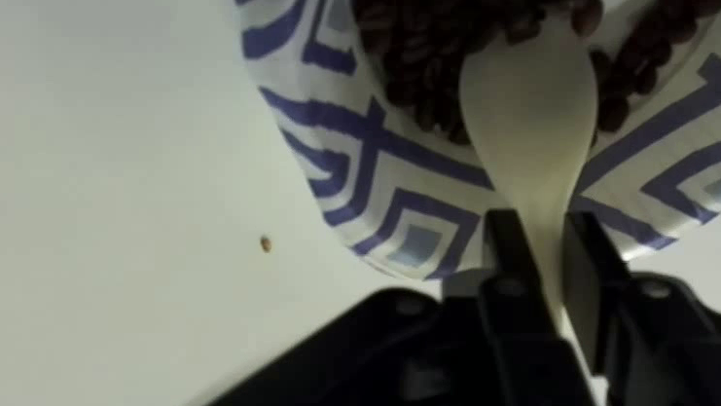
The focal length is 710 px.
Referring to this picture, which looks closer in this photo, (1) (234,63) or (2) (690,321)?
(2) (690,321)

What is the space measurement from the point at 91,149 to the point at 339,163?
0.208ft

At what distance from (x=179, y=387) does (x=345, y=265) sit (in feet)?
0.233

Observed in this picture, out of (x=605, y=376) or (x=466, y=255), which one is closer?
(x=605, y=376)

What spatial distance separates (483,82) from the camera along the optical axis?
18.0 centimetres

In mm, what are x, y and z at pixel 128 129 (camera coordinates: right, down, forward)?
(-57, -18, 181)

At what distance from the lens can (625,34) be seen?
187 millimetres

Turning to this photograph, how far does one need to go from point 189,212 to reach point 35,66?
5.4cm

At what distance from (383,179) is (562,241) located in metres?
0.046

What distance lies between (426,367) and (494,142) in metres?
0.074

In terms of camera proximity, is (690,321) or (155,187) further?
(155,187)

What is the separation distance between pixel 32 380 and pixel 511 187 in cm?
15.7

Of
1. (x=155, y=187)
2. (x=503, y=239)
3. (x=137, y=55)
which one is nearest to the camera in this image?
(x=503, y=239)

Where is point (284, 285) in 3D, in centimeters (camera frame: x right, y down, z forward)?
(-2.3, 2.6, 22.5)

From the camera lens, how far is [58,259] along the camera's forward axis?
20.0 centimetres

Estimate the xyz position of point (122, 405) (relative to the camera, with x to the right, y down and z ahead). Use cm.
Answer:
(-7.8, 6.6, 24.2)

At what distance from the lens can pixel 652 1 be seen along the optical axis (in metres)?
0.184

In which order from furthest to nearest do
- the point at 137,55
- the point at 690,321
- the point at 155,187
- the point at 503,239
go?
the point at 155,187, the point at 137,55, the point at 503,239, the point at 690,321

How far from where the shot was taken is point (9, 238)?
19.3 cm

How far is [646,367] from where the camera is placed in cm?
10.9

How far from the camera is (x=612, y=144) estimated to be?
19.1 centimetres

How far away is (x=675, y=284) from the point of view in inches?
5.01

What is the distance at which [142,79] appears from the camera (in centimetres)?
17.4
